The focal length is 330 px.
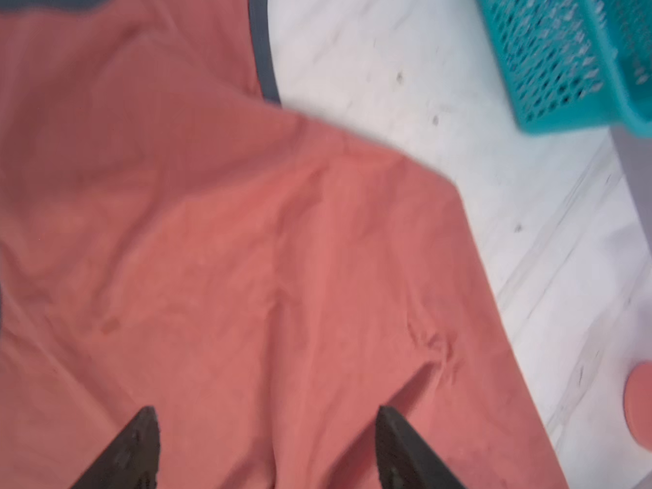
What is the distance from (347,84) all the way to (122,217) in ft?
0.779

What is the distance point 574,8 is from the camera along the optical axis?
324mm

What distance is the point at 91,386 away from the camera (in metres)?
0.216

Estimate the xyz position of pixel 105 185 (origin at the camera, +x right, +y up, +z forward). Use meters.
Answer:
(-0.171, 0.043, 0.230)

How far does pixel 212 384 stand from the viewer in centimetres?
25.2

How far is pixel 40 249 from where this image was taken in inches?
8.23

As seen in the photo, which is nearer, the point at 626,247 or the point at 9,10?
the point at 9,10

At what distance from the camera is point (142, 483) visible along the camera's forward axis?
0.076 meters

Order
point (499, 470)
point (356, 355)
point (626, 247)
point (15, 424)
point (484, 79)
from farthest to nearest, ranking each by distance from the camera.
point (626, 247), point (484, 79), point (499, 470), point (356, 355), point (15, 424)

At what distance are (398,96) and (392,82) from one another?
15 millimetres

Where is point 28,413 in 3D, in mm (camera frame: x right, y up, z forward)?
(-208, -111, 199)

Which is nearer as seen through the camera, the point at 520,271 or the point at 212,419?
the point at 212,419

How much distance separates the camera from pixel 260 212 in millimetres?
279

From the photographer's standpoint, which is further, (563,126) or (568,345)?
(568,345)

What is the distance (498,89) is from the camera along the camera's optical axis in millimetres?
407

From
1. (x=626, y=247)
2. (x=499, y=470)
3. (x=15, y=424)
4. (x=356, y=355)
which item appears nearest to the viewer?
(x=15, y=424)

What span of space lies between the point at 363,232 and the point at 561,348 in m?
0.265

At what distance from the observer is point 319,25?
32.0 cm

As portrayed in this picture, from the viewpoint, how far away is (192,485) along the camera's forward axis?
0.240m

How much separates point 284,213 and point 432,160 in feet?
0.560

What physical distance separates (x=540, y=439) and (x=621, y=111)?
0.302 metres

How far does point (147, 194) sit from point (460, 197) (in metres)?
0.307

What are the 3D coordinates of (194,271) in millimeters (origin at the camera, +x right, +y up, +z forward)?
(-107, -20, 253)
